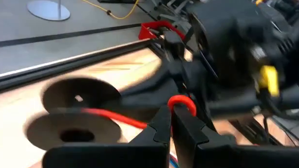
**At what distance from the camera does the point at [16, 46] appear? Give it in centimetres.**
134.3 cm from the camera.

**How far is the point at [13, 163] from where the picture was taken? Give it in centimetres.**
It's about 22.3 cm away.

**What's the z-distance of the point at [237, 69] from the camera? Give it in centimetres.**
The camera is 10.6 cm from the point at [237, 69].

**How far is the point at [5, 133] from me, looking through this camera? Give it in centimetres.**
24.2 cm from the camera.

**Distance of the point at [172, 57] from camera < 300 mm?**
yep

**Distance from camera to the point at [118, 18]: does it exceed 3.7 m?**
nope

